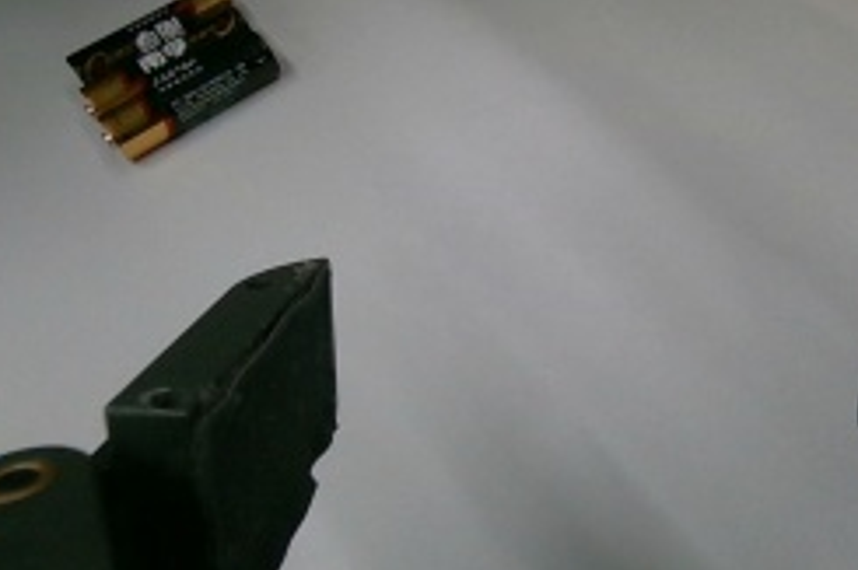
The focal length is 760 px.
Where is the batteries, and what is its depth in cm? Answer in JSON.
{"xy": [169, 64], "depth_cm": 21.6}
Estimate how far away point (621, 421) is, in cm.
15.3
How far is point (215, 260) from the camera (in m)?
0.188
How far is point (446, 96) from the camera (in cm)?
21.1
